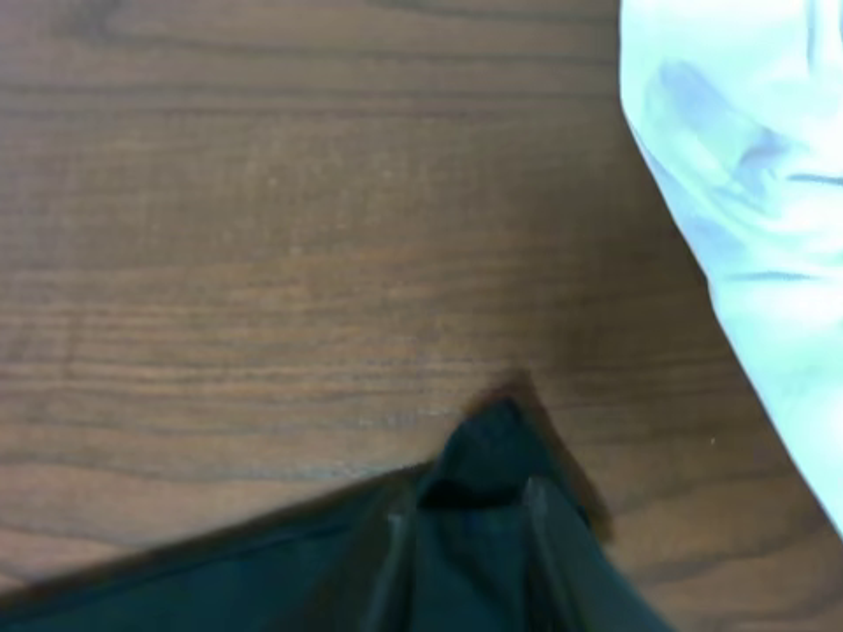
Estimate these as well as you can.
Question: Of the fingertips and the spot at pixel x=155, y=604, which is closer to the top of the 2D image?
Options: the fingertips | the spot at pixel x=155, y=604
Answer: the fingertips

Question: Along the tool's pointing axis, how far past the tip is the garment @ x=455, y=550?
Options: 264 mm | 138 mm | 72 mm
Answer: 72 mm

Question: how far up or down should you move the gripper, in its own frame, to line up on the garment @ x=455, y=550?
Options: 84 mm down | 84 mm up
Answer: 84 mm down

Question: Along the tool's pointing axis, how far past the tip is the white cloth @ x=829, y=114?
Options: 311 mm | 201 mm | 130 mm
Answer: 130 mm

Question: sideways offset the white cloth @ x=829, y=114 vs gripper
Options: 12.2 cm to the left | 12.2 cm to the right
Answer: 12.2 cm to the right

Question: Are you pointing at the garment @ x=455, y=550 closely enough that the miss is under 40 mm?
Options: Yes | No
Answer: No

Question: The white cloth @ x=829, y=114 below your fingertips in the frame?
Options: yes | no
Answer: no

